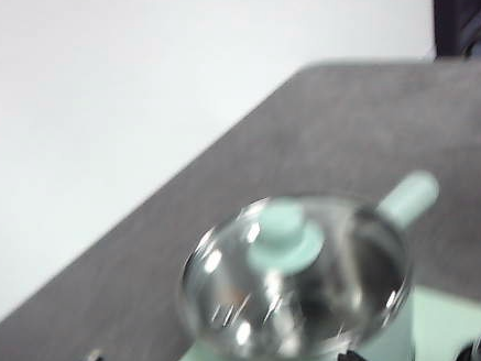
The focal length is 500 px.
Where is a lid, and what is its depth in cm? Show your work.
Position in the image: (299, 253)
Edge pixels: (181, 283), (408, 274)
Apparent span = √((408 - 181)² + (283 - 274)²) = 227 px
Actual span ≈ 15.3 cm
Distance from the camera = focal length × actual span / apparent span = 500 × 15.3 / 227 = 33.7 cm
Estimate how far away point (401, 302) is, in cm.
29.9
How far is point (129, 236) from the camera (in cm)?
70.3
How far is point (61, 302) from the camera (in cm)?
62.9
